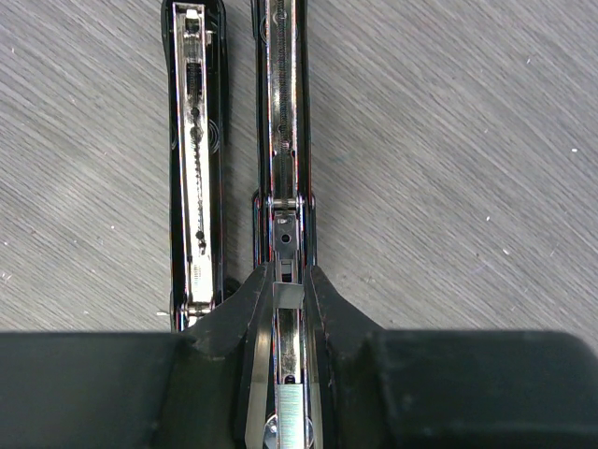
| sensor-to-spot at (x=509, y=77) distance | 18.7 cm. |
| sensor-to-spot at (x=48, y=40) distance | 17.6 cm. |
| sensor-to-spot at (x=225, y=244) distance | 18.2 cm. |
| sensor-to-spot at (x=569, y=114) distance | 19.1 cm. |
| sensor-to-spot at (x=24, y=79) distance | 17.8 cm. |
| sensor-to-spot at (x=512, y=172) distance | 19.4 cm. |
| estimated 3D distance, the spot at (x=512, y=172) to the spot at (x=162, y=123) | 18.5 cm. |
